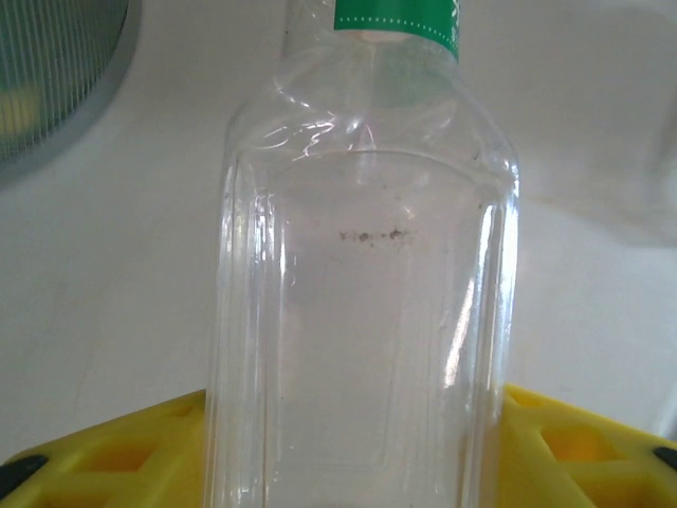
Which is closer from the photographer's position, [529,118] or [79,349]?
[79,349]

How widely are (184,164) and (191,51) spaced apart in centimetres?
5.8

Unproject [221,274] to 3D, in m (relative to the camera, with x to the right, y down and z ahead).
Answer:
(-0.056, 0.010, 0.197)

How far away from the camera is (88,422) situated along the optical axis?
184 mm

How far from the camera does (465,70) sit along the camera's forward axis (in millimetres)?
225

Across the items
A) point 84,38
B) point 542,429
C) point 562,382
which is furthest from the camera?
point 562,382

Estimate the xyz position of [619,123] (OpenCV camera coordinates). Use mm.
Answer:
(160, -74, 235)

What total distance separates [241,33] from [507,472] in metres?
0.221

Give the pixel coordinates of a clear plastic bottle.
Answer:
(360, 318)

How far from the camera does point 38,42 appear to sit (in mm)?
142

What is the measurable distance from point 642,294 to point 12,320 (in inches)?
12.44

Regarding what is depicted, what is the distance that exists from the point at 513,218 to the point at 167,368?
0.614 ft

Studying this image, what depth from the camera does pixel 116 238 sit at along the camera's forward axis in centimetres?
19.3

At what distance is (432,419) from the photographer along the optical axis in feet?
0.317

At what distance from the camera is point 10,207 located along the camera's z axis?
0.189 meters

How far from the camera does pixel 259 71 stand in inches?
8.27

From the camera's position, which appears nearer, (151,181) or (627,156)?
(151,181)

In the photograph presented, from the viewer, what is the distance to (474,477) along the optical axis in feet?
0.256
